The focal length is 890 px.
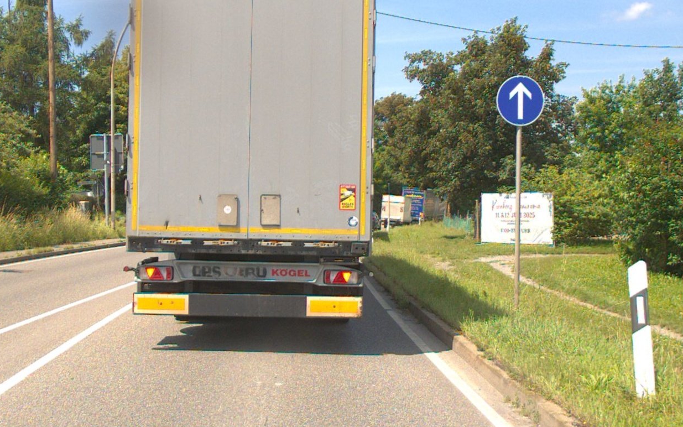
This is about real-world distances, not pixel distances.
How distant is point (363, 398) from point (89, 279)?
1158cm

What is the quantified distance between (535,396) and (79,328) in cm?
608

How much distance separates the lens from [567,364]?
23.8 ft

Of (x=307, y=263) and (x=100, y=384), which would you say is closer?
(x=100, y=384)

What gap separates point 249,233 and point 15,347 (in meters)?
2.74

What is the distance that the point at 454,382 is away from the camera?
795 centimetres

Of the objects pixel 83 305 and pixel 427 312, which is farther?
pixel 83 305

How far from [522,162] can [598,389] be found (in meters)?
30.8

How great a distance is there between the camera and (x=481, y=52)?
3897cm

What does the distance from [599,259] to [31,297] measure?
16142mm

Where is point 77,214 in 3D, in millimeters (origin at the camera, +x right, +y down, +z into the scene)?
(-9561, 42, 31855)

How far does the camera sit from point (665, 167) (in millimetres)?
19243

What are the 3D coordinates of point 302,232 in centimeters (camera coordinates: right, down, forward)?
(-40, 18, 911)

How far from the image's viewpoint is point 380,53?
9380 mm

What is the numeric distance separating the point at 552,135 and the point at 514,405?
109 feet

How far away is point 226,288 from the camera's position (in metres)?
9.71

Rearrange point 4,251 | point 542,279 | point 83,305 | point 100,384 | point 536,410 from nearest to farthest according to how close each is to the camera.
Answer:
point 536,410 → point 100,384 → point 83,305 → point 542,279 → point 4,251

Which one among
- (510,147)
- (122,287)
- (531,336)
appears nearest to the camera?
(531,336)

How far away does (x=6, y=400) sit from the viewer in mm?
6718

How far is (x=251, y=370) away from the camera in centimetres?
831

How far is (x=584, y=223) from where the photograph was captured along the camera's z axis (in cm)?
3111

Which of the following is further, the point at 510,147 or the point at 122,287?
the point at 510,147

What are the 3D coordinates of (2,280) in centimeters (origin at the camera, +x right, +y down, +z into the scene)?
(-650, 123, 1679)
